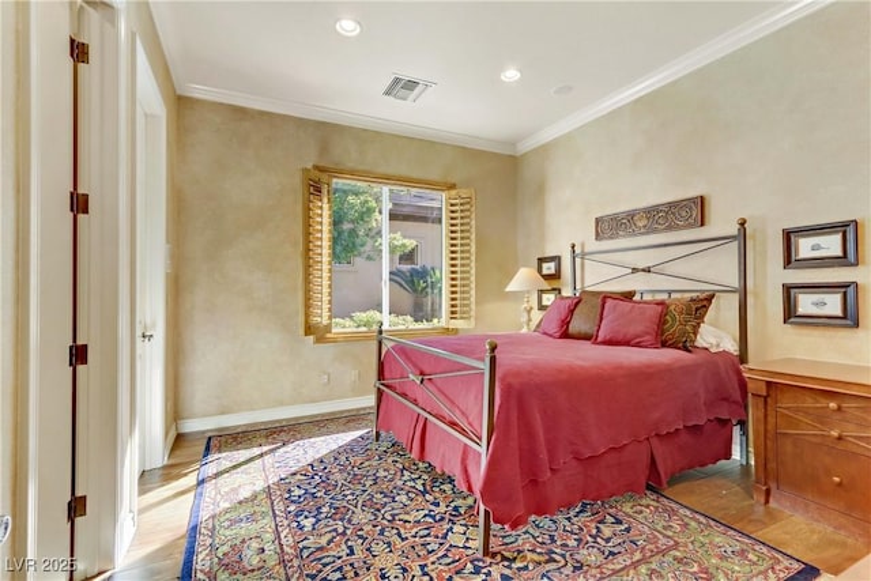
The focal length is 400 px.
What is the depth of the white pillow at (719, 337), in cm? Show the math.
Endpoints: (697, 334), (738, 348)
Physical span ~ 29.4 cm
Span in pixels = sqrt((738 - 697)**2 + (348 - 334)**2) = 43 px
Depth = focal length * physical span / span in pixels = 400 * 29.4 / 43 = 273.5 cm
